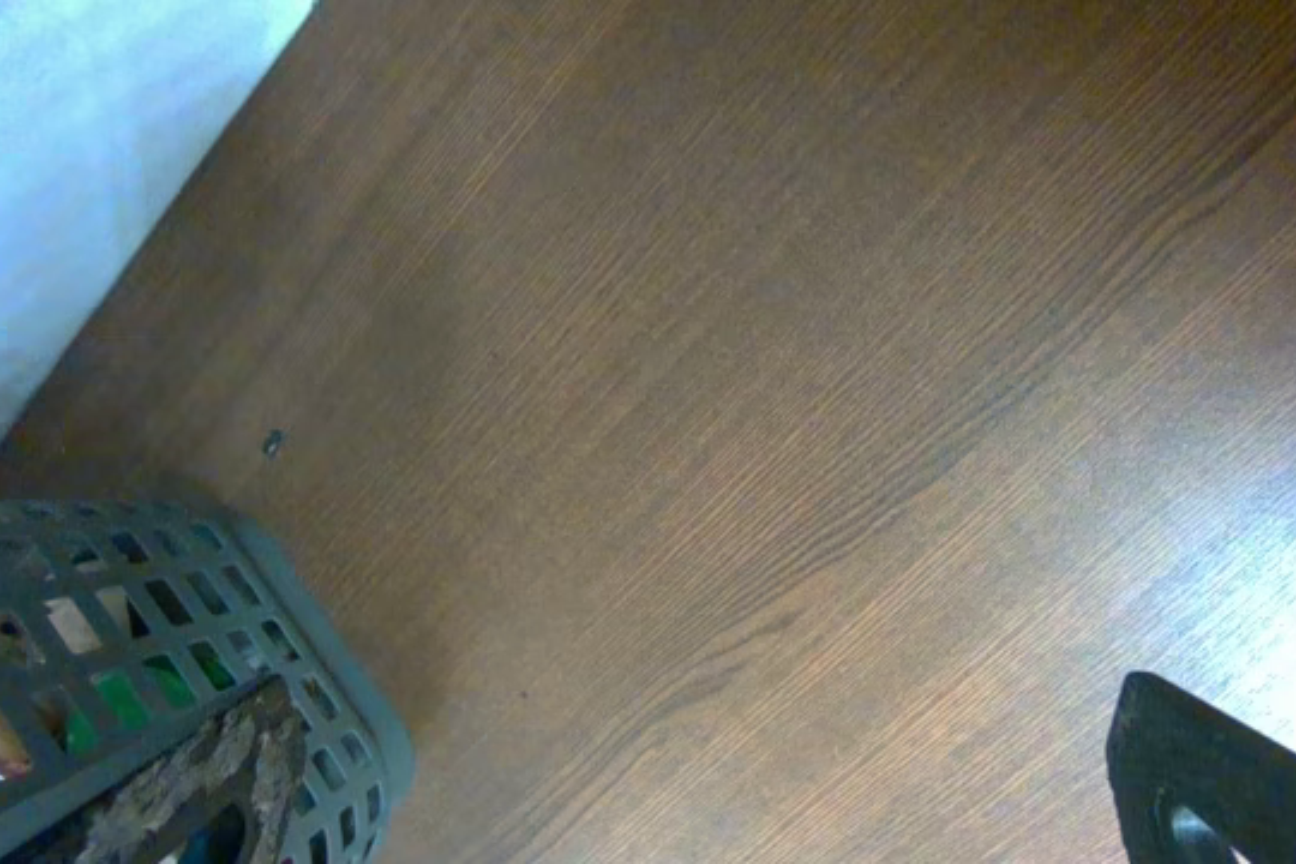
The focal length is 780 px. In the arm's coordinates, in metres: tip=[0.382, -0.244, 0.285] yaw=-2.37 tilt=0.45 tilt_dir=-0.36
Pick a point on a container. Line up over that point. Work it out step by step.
Container: at (169, 673)
Going straight down, the gripper lands at: (833, 486)
Offset right in the image ≈ -0.290 m
Offset up in the image ≈ -0.082 m
Image right, in the arm's axes = (cos(yaw), sin(yaw)) = (cos(-2.37), sin(-2.37)) = (-0.717, -0.697)
Image up, in the arm's axes = (-sin(yaw), cos(yaw)) = (0.697, -0.717)
Move = offset right * image right + offset up * image up = -0.290 * (-0.717, -0.697) + (-0.082) * (0.697, -0.717) = (0.151, 0.261) m
New position = tip + move = (0.382, -0.244) + (0.151, 0.261) = (0.533, 0.017) m
Distance to move = sqrt(0.151^2 + 0.261^2) = 0.302 m
Lined up to begin with (within 0.02 m)? 0.302 >= 0.02, so no
